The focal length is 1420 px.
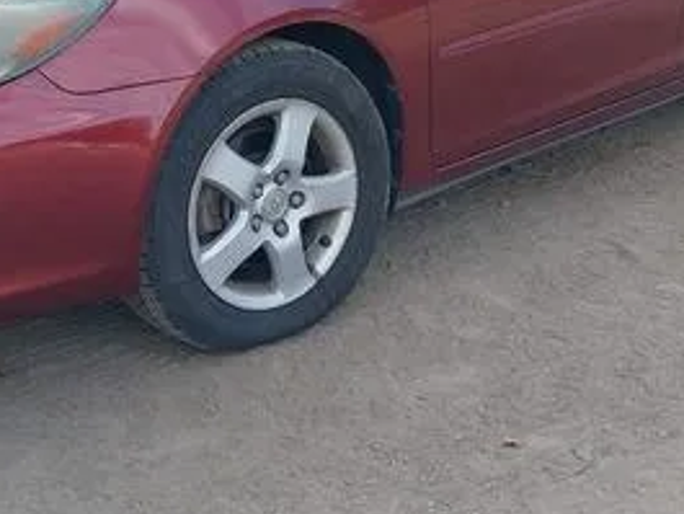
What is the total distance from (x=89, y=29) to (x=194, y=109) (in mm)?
315

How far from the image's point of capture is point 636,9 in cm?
424

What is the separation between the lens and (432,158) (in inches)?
147

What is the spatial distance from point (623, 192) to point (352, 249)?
1.38 meters

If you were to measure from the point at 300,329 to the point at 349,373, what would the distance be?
0.68ft

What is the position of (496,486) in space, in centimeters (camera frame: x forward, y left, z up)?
(295, -31, -46)

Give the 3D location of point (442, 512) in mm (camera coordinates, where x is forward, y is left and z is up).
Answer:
(2858, -196, -498)

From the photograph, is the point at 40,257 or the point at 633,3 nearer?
the point at 40,257

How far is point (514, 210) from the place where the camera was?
4.45 metres

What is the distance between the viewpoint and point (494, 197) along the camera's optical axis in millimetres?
4556

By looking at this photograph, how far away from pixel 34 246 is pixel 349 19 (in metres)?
0.96

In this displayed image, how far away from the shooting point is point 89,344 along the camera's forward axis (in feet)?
11.5

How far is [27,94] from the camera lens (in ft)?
9.33

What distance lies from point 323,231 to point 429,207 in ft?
3.13

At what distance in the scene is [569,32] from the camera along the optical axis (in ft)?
13.1

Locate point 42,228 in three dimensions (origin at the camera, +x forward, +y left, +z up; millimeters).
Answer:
(2925, 619, 58)

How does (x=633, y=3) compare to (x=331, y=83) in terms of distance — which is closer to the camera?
(x=331, y=83)

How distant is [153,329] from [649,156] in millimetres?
2207

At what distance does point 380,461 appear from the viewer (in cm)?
303

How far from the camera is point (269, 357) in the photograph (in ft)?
11.3
